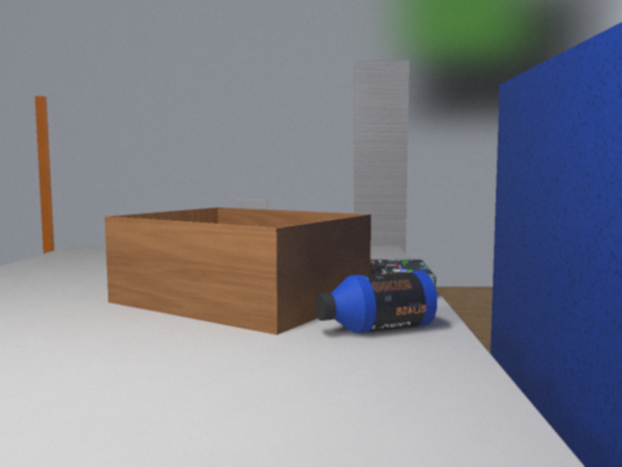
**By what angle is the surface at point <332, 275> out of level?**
Around 90 deg

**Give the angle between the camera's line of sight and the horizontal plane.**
Around 6 deg

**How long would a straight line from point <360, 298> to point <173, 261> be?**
Around 248 mm

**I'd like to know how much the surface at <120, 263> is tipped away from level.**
Around 90 deg

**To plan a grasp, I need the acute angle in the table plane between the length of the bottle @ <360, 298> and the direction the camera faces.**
Around 69 deg

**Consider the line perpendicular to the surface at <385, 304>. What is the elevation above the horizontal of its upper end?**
Around 10 deg

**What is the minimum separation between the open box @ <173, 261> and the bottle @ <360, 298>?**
Around 29 mm

